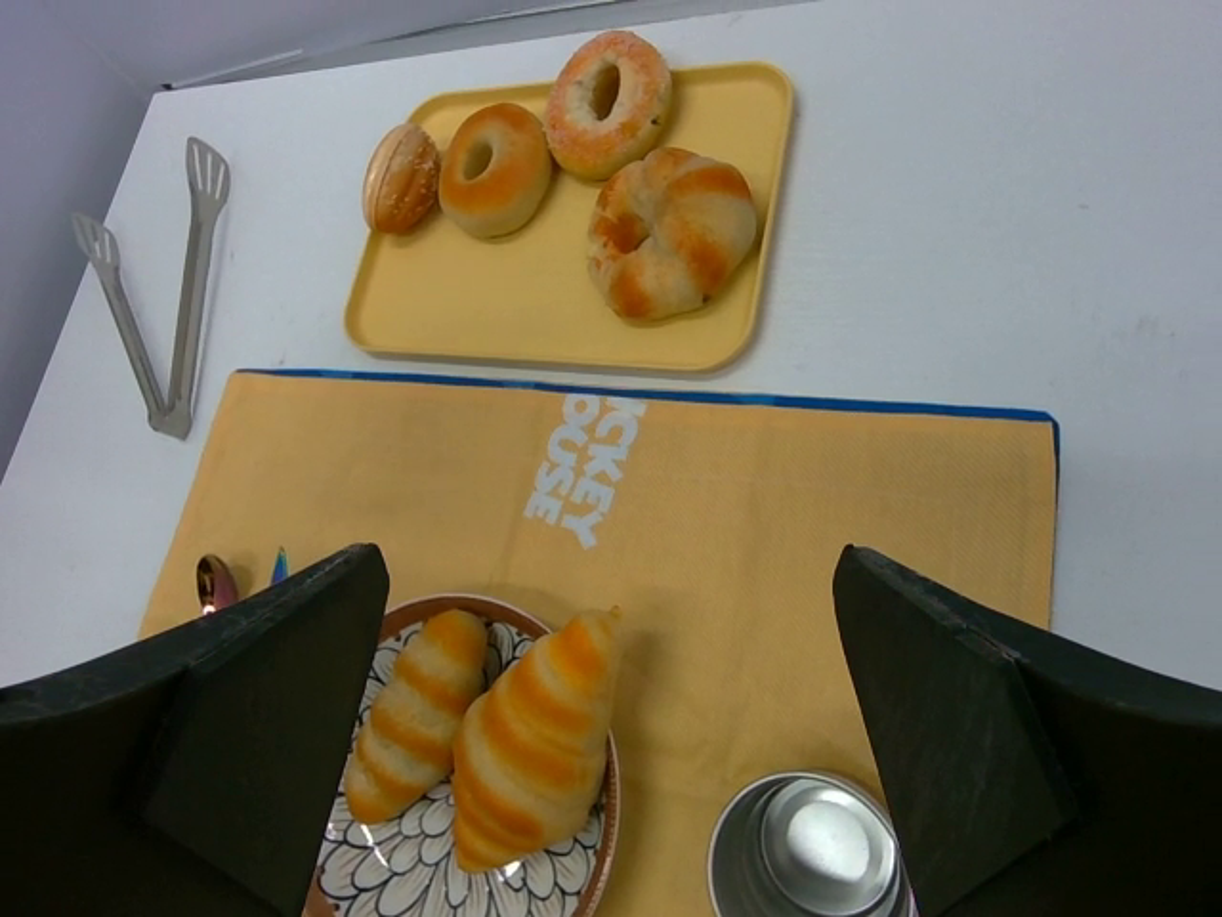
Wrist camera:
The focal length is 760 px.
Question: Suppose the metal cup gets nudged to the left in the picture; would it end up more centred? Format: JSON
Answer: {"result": "yes"}

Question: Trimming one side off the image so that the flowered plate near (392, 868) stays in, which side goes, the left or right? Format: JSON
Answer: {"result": "right"}

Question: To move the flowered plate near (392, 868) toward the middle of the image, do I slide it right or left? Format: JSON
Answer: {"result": "right"}

